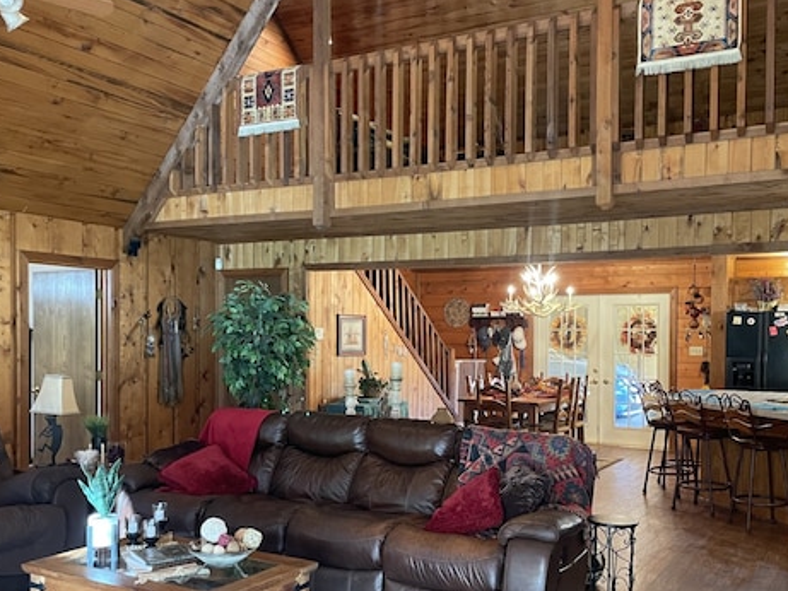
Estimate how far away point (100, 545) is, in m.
3.471
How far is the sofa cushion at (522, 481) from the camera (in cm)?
407.4
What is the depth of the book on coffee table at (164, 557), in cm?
348.6
